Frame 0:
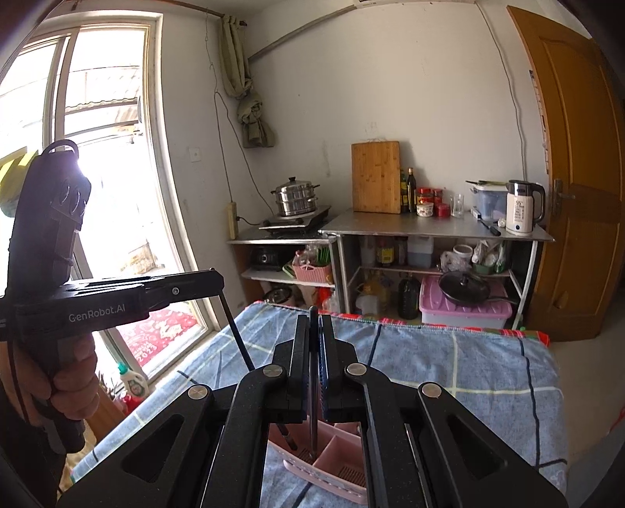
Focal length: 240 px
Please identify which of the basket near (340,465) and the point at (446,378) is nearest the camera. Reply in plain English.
I'd say the basket near (340,465).
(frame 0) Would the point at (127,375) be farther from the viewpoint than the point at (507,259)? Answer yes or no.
No
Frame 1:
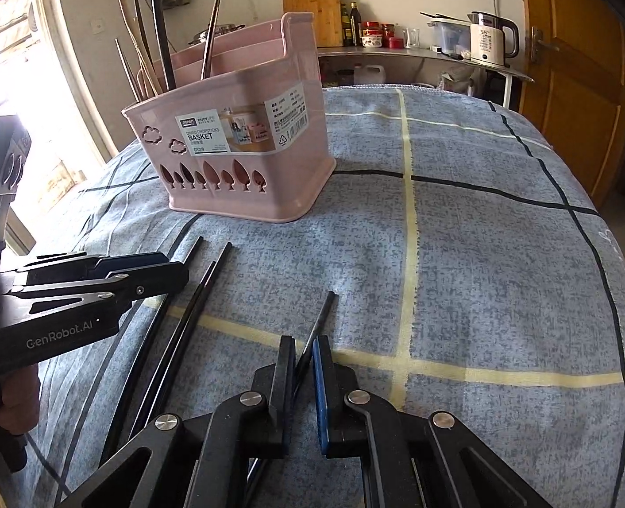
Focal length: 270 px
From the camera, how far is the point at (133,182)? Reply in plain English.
Roughly 0.300 m.
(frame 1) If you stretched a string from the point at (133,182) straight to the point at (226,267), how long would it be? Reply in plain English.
Roughly 0.249 m in a straight line.
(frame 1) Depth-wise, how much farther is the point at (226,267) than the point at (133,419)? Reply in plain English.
0.065 m.
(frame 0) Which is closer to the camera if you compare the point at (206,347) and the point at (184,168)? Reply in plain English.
That's the point at (206,347).
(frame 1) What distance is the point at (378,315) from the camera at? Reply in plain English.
Roughly 0.131 m.
